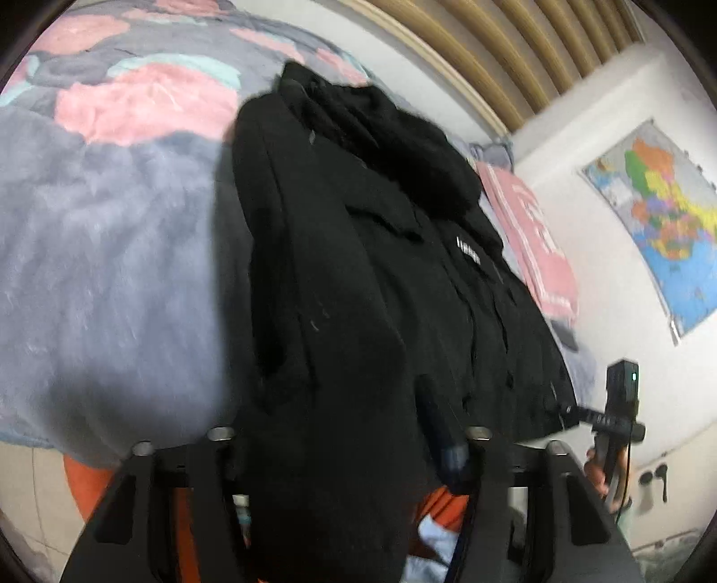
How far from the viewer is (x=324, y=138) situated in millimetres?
247

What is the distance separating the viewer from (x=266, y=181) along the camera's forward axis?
0.397 ft

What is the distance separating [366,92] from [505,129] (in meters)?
1.069

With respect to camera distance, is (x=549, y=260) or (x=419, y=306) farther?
(x=549, y=260)

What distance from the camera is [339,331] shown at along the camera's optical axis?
95 mm

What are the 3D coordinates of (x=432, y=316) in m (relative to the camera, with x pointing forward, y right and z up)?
(0.183, 0.054, -0.007)

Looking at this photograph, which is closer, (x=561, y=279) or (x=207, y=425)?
(x=207, y=425)

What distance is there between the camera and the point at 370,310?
10.2 cm

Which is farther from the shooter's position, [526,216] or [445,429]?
[526,216]

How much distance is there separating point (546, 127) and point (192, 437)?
146.6 centimetres

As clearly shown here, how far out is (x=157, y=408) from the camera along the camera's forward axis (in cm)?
7.4

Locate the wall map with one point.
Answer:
(663, 215)

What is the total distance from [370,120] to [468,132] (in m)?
1.073

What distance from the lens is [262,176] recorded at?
4.88 inches

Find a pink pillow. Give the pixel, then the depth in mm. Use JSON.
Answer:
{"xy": [533, 242], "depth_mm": 725}

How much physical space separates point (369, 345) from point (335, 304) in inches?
0.74

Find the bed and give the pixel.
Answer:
(103, 251)

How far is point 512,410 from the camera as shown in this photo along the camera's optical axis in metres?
0.228

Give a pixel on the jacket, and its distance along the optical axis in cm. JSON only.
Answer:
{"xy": [359, 278], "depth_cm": 10.8}

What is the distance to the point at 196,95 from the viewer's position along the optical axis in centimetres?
17.2

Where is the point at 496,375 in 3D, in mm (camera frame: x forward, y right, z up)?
(227, 132, -63)
